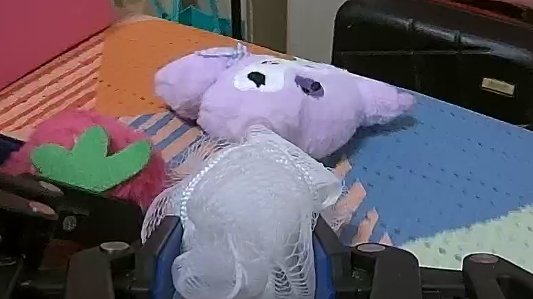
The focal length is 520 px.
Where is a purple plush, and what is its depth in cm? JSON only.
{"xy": [230, 89], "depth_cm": 22.2}
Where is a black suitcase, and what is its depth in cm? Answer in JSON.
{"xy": [494, 58], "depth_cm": 65.9}
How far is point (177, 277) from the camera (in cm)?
12.2
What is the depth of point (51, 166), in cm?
17.5
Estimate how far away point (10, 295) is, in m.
0.08
